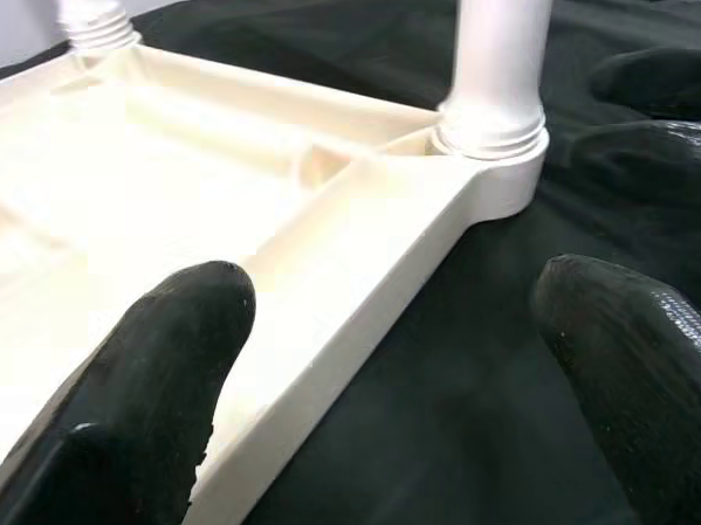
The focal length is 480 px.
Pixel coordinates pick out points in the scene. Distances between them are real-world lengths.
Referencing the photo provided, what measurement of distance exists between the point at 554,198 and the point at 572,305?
0.540 feet

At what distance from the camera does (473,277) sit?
0.204 metres

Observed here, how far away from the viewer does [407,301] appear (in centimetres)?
19.2

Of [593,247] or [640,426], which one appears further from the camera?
[593,247]

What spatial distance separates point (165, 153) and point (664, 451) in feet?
0.914

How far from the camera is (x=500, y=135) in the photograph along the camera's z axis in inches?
7.95

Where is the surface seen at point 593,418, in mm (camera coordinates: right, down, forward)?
(41, 26, 79)

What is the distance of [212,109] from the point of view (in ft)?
0.984

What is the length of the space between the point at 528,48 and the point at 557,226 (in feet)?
0.264

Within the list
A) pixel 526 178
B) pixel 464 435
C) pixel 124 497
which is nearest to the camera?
pixel 124 497

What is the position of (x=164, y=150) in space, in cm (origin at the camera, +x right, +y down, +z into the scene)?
(-11.1, -6.7, 28.2)

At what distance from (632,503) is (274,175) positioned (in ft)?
0.684

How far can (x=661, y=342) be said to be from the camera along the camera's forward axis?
66mm

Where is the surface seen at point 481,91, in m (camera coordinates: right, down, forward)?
(0.055, -0.072, 0.198)

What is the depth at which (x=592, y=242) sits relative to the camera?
0.210m

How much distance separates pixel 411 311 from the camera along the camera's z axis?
0.637 feet

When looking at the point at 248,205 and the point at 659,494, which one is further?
the point at 248,205

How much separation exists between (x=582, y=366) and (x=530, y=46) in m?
0.153

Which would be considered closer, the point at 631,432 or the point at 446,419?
the point at 631,432

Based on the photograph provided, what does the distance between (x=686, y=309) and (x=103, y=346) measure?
8.6cm

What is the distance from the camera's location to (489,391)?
0.165m

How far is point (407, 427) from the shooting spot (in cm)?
15.9

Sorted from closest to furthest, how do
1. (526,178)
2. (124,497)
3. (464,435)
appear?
(124,497) → (464,435) → (526,178)
